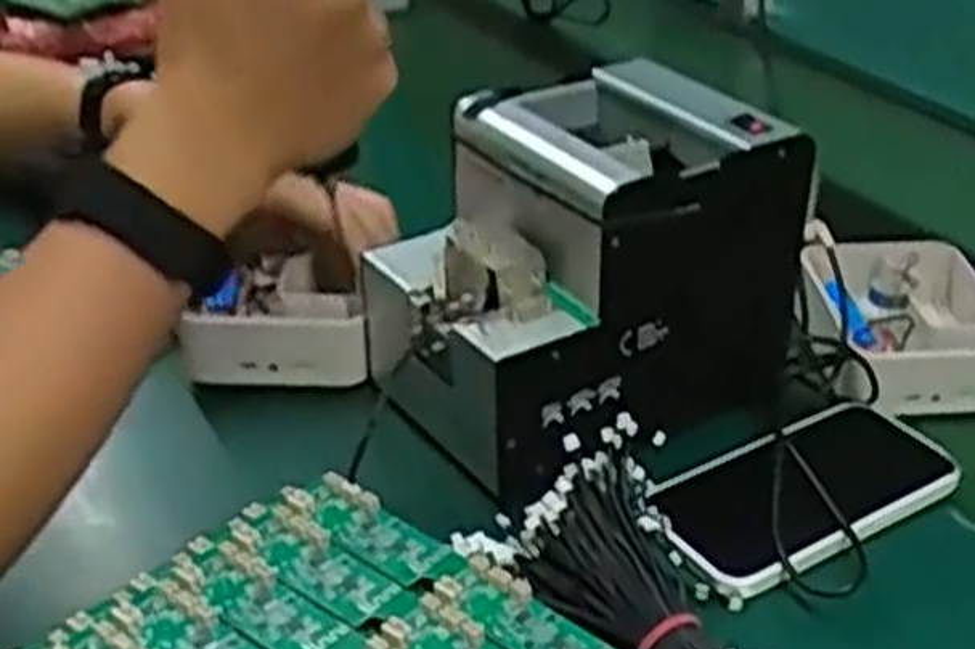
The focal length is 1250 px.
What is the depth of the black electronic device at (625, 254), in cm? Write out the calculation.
Opposite edges: (518, 91), (518, 511)
Real size ≈ 20.7 cm
Size in the image = 511 - 91 = 420 px
Distance = focal length × real size / size in the image = 1250 × 20.7 / 420 = 61.6 cm
